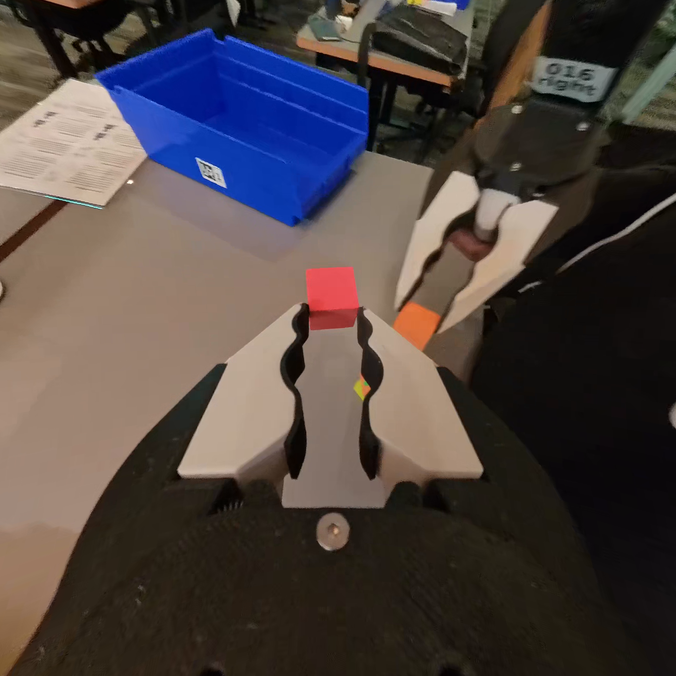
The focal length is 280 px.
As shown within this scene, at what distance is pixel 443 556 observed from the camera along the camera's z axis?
47 mm

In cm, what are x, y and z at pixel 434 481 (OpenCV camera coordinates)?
(2.1, 3.2, 6.3)

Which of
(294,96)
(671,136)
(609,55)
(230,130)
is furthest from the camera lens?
(671,136)

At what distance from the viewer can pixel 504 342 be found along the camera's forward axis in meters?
0.306

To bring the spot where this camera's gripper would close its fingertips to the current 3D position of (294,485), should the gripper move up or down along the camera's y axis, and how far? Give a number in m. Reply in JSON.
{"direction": "down", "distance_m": 0.151}

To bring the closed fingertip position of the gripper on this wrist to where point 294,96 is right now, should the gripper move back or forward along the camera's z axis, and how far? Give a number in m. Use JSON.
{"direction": "forward", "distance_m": 0.302}

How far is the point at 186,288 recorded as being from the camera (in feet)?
1.134

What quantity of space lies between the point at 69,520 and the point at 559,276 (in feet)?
1.634

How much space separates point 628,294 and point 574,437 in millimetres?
122

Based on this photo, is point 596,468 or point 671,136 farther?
point 671,136

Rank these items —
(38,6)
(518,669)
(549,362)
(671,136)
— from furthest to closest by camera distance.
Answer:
1. (38,6)
2. (671,136)
3. (549,362)
4. (518,669)

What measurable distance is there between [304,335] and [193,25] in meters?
2.338

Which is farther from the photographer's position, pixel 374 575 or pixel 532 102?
pixel 532 102

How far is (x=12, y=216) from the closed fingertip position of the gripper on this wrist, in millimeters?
492

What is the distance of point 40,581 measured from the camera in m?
0.215

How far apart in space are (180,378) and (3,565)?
0.179 metres

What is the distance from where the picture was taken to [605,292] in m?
0.241

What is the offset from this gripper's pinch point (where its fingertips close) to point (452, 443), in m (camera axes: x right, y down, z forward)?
(0.028, 0.040, -0.083)

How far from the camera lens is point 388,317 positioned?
35.9 cm

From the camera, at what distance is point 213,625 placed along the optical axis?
4.0 centimetres

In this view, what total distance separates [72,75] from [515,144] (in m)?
2.707

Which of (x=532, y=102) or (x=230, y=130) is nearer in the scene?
(x=532, y=102)

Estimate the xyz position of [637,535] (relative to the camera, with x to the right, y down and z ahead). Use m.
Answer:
(0.169, 0.111, 0.160)

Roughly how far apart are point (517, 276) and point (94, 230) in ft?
1.821

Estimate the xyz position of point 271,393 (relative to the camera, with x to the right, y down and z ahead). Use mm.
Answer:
(-20, 16, 83)

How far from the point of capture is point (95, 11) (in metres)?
1.540

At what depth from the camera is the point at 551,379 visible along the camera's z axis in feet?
0.789
